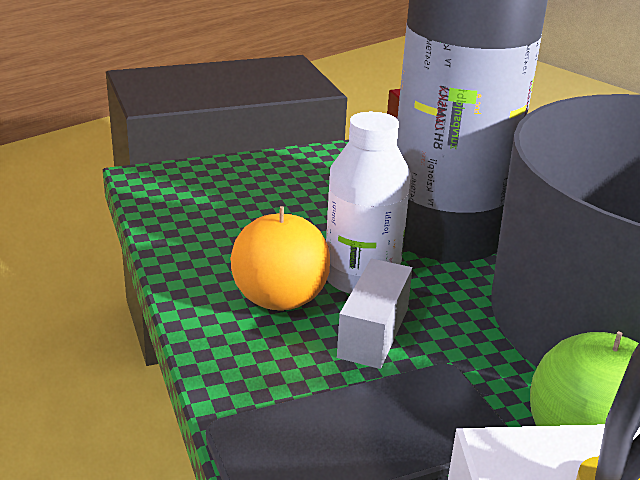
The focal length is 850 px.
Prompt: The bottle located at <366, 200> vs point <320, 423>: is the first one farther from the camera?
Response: yes

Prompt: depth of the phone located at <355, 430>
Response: 0.442 meters

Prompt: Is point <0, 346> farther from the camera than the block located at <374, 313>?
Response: yes

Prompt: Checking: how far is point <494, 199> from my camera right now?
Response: 0.584 meters

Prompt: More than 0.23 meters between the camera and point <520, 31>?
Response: yes

